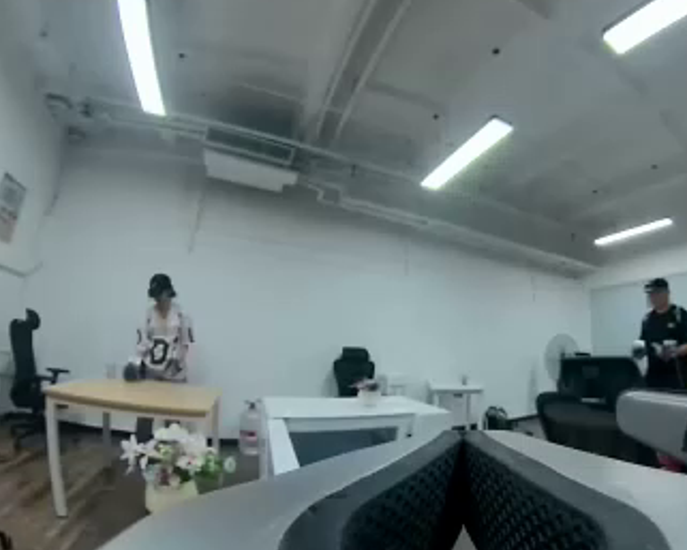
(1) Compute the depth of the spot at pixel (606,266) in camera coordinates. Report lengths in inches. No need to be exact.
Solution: Roughly 190 inches
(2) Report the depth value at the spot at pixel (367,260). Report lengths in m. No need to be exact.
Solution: Roughly 4.38 metres
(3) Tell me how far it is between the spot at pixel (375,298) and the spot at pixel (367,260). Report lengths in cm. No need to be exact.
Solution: Roughly 53 centimetres
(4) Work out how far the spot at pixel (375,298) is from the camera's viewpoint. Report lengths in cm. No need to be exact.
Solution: Roughly 431 centimetres
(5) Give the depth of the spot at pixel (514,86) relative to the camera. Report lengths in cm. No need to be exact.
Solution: Roughly 267 centimetres
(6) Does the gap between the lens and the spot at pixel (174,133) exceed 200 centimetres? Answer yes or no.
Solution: Yes
